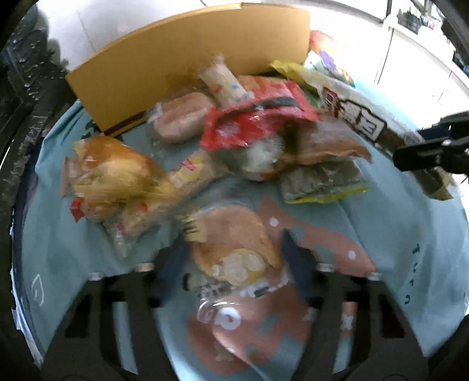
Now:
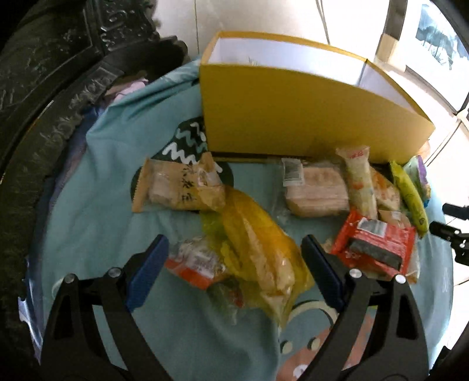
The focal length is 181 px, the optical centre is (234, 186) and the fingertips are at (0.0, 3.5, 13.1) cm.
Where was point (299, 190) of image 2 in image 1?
[157, 120]
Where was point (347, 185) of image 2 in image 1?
[212, 97]
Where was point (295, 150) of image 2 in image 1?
[160, 95]
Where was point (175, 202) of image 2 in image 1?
[82, 177]
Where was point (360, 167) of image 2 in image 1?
[212, 74]
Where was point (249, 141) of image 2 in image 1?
[122, 108]
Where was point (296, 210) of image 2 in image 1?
[161, 137]
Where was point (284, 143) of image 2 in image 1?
[149, 93]
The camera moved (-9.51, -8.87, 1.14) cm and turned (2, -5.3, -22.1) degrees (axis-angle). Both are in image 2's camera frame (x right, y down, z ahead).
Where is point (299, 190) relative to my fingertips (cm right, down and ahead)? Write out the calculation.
Match in image 1: (157, 120)
Lens distortion: too large to triangulate
Estimated depth ≈ 16.4 cm
Right of the camera ≈ 6.2 cm
Down from the camera ≈ 0.3 cm
From the fingertips = (right, down, depth) − fingertips = (6.2, 0.3, 16.4) − (0.0, 3.5, 13.1) = (6.2, -3.2, 3.3) cm
Would closing now pinch that exact spot? no
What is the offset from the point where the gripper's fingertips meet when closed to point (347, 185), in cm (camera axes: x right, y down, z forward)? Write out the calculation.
Match in image 1: (212, 97)
Lens distortion: too large to triangulate
Estimated depth ≈ 16.6 cm
Right of the camera ≈ 12.1 cm
Down from the camera ≈ -0.2 cm
From the fingertips = (right, down, depth) − fingertips = (12.1, -0.2, 16.6) − (0.0, 3.5, 13.1) = (12.1, -3.7, 3.5) cm
Would closing now pinch that exact spot? no
